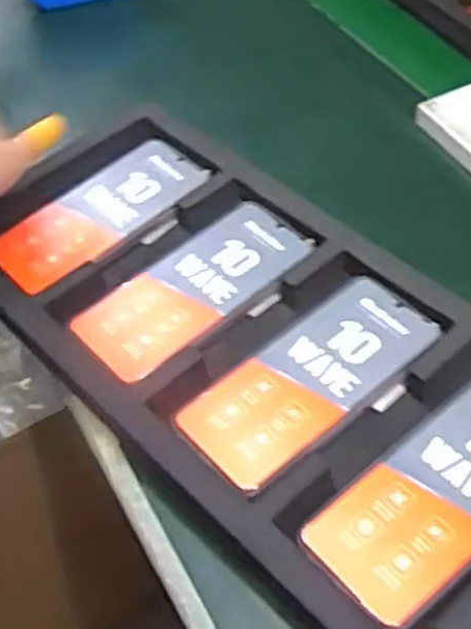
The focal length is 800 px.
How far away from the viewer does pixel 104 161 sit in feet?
2.194

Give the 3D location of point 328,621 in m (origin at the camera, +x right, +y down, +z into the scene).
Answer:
(0.047, 0.156, 0.398)

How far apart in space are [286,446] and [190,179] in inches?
10.07

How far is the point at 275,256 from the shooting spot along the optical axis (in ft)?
1.894

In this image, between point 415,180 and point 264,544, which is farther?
point 415,180

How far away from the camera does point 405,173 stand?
0.673m

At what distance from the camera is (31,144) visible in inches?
23.20

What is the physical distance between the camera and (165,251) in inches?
23.58

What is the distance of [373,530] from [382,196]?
327 mm

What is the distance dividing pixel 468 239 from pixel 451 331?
0.462 ft

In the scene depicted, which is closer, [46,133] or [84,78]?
[46,133]

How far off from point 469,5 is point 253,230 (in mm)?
379

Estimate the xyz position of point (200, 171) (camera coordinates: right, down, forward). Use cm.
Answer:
(-2.7, -11.1, 64.2)

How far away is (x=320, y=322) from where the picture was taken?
534 millimetres

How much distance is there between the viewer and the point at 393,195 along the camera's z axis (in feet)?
2.193

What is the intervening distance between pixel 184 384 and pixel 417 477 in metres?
0.159

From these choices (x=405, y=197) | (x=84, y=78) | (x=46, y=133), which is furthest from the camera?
(x=84, y=78)

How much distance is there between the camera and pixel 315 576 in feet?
1.353

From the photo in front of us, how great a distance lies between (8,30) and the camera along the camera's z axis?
88.0 cm

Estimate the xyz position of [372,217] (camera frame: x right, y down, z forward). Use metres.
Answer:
(0.115, -0.081, 0.669)

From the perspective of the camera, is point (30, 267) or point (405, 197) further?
point (405, 197)

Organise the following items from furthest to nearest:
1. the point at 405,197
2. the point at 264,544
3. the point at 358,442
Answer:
the point at 405,197 → the point at 358,442 → the point at 264,544

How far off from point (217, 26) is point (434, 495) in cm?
55.0
